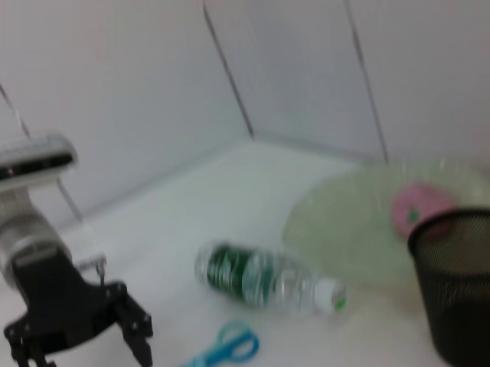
Operator: How far does the scissors at [235, 334] lie from the point of view of this shot?
A) 11.4 inches
B) 18.7 inches
Robot: B) 18.7 inches
Operator: How wide do my fingers need to spread to hold the bottle at [262, 278]?
A) 1.1 inches
B) 2.1 inches
C) 0.6 inches
D) 4.0 inches
Robot: B) 2.1 inches
Operator: How far from the camera would you say the bottle at [262, 278] is?
A) 66.7 inches
B) 18.1 inches
C) 9.4 inches
D) 34.8 inches
Robot: B) 18.1 inches
